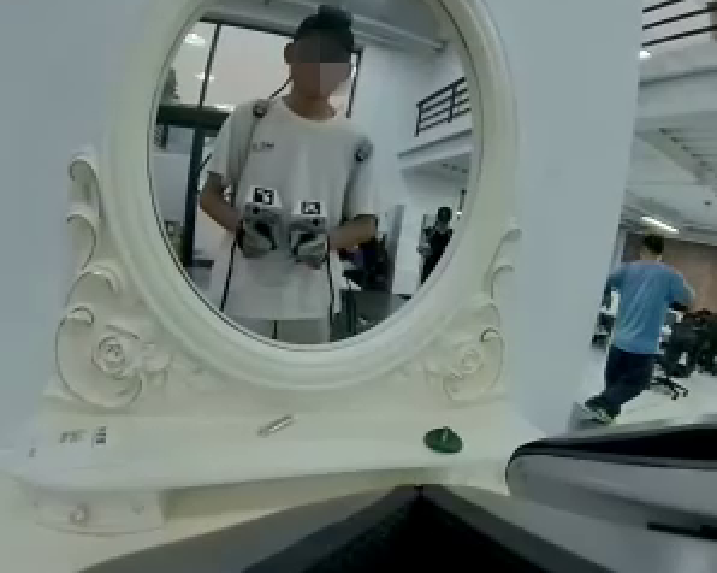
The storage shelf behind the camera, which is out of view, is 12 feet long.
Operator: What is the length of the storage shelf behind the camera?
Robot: 12 feet
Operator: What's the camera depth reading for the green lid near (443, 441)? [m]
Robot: 0.464 m
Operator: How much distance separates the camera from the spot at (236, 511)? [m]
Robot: 0.421 m
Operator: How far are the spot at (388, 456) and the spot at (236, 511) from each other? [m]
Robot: 0.213 m
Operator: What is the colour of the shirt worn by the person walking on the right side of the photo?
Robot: The shirt is blue.
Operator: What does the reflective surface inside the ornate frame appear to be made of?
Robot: It appears to be made of glass.
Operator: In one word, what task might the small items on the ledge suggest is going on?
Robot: Tidying
